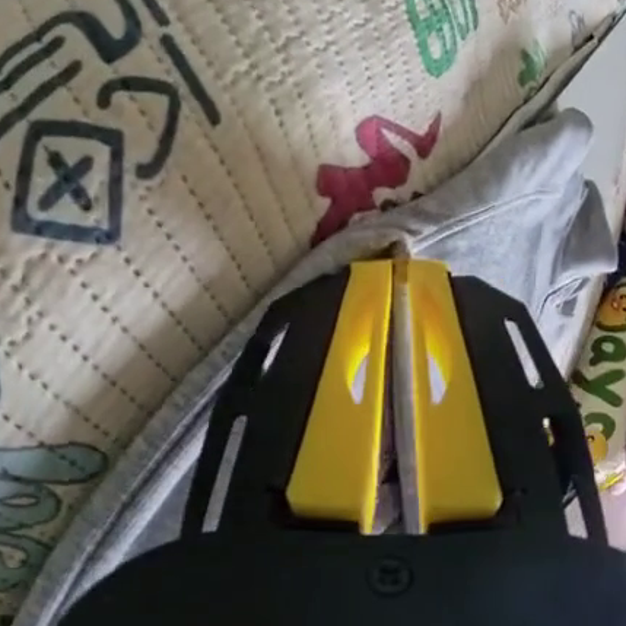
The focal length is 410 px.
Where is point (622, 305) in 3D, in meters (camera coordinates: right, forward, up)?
(1.245, 1.353, -0.007)

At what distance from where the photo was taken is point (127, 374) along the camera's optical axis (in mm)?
122

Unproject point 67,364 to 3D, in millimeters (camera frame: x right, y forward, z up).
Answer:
(-70, 107, -16)

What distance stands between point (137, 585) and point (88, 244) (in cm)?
8.3

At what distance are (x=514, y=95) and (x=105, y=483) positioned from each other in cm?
36.5

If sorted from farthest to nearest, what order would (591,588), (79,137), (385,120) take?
(385,120), (79,137), (591,588)

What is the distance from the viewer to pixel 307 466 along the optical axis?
73 mm

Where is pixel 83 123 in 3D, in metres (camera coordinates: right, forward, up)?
(-0.064, 0.095, 0.047)

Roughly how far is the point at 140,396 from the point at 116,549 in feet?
0.164

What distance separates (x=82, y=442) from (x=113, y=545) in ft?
0.109

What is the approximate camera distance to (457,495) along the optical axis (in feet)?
0.209

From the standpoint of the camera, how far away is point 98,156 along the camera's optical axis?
0.099 metres

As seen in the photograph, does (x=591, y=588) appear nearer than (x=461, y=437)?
Yes

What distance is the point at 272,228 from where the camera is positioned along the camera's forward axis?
0.488 ft

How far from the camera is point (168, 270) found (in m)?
0.123

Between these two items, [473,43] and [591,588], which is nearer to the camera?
[591,588]

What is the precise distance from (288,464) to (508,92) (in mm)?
323

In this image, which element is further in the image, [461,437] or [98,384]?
[98,384]

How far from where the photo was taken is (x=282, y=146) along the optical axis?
0.140 meters

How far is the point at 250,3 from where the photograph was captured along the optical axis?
0.381 feet

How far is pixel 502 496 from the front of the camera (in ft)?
0.202

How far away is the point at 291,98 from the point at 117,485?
142 millimetres

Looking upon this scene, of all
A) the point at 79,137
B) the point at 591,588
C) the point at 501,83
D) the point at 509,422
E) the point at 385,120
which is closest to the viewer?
the point at 591,588
